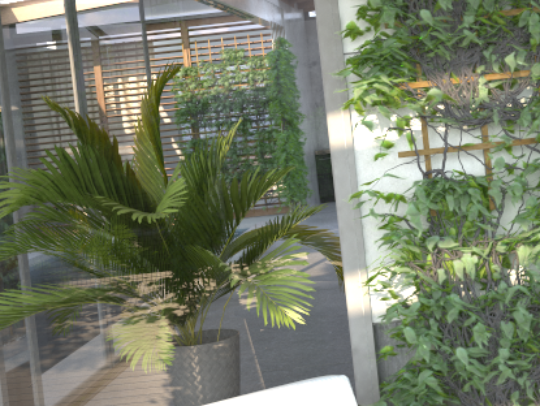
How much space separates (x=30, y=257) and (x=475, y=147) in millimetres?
1608

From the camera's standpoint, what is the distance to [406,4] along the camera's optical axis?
3.86 metres

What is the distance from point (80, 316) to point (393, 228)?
45.9 inches

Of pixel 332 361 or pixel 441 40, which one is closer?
pixel 441 40

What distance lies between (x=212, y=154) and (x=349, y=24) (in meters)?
0.68

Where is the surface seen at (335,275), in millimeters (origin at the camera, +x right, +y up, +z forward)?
(229, -251, 4056)

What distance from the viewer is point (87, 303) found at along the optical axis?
13.8ft

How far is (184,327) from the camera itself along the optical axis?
164 inches

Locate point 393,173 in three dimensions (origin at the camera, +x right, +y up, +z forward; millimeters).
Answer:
(412, 97, 3840)

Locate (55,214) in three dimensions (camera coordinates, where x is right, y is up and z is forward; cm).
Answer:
(-74, -3, 418)

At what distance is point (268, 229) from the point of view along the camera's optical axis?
408 cm

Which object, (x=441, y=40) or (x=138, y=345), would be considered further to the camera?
(x=138, y=345)

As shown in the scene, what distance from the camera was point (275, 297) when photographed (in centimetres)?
410

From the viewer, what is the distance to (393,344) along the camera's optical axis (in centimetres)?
410

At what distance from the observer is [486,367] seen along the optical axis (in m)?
3.76

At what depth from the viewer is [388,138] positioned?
3.91m

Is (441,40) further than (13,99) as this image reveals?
No

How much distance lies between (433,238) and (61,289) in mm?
1332

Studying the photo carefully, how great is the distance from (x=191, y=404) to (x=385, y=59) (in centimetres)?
139

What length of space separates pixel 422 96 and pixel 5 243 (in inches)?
61.4

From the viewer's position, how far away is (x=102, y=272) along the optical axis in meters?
4.18
